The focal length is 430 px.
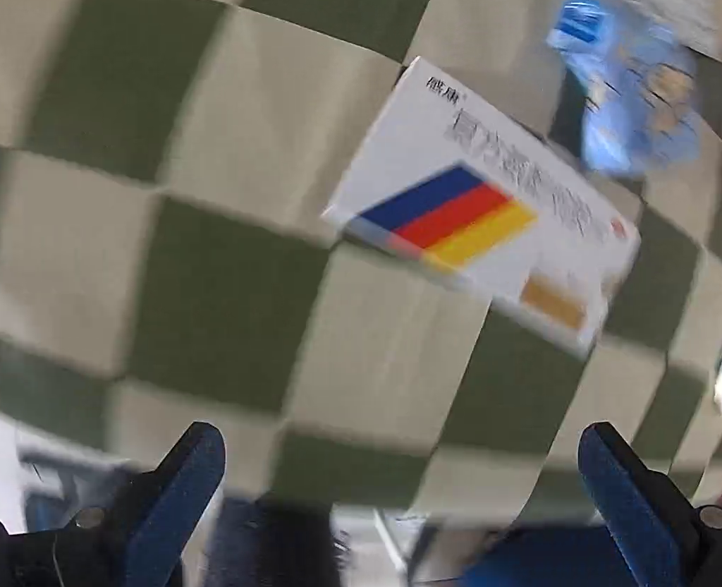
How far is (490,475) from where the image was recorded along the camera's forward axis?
22.9 centimetres

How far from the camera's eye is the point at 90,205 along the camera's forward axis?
0.157m

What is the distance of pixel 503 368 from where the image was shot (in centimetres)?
21.6

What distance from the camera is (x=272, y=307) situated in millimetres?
184

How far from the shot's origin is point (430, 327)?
0.202 m

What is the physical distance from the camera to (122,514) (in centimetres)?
6.6

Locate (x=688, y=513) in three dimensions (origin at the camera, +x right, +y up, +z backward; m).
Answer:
(0.061, -0.042, -0.056)

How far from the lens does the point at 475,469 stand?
0.740ft

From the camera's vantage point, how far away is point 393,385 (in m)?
0.204

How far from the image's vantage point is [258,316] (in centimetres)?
18.3

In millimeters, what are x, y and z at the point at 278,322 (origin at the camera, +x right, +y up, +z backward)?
(-36, -12, -186)

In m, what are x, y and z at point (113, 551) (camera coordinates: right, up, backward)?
(-0.044, -0.044, -0.056)
